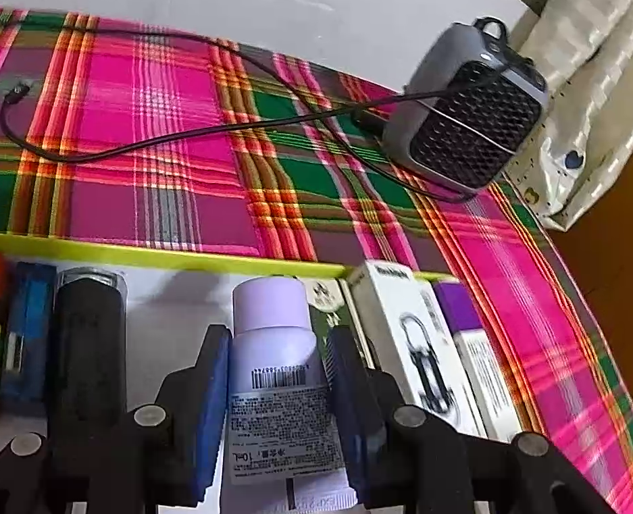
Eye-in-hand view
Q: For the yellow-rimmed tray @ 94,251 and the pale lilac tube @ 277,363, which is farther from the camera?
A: I'd go with the yellow-rimmed tray.
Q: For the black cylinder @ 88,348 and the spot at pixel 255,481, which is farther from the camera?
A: I'd go with the black cylinder @ 88,348.
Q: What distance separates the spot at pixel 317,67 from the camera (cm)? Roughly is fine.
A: About 39 centimetres.
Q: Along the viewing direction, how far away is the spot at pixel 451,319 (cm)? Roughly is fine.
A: Approximately 20 centimetres.
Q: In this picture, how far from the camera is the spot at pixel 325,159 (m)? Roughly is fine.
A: It's about 0.29 metres away.
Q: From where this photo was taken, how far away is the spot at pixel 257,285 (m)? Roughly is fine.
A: It's about 0.12 metres away.
